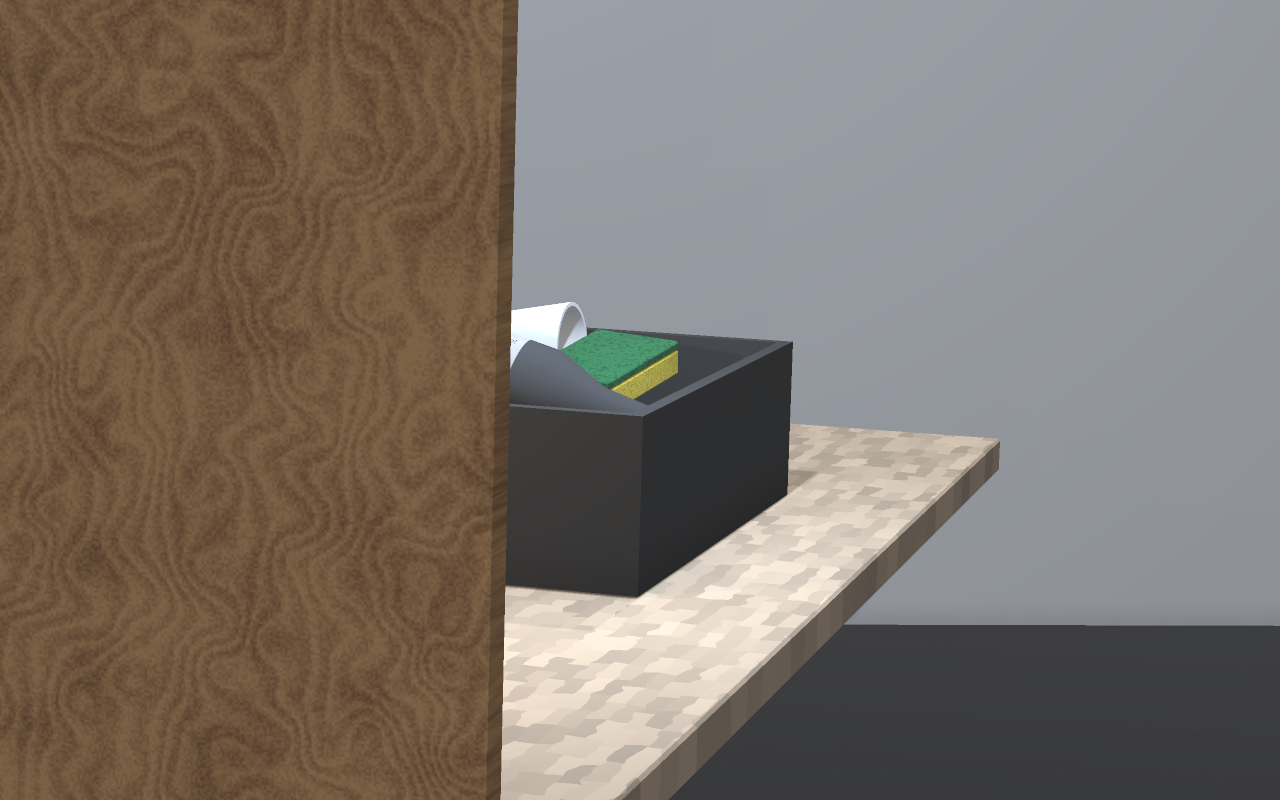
Question: So is pixel (x=818, y=783) further from the camera than 10 feet, would you say?
Answer: Yes

Question: what depth is pixel (x=569, y=550) at
(Unit: feet) Number only.
Answer: 6.7

Question: Find the distance between pixel (x=573, y=579) and the camera. (Unit: feet) Number only.
Answer: 6.7

Question: What depth would a depth sensor at the camera report for pixel (x=1225, y=397), in feet? Number only.
Answer: 18.3

Question: Need depth of pixel (x=690, y=388) from the camera. (Unit: feet) Number only.
Answer: 7.0

Question: From where this photo was taken, how far away is pixel (x=989, y=338), in feet? Number only.
Answer: 18.1

Question: Pixel (x=531, y=522) is how far from the camera, in feet? Number only.
Answer: 6.7

Question: what is distance between pixel (x=569, y=550) and pixel (x=690, y=388)
(Unit: feet) Number only.
Answer: 0.5

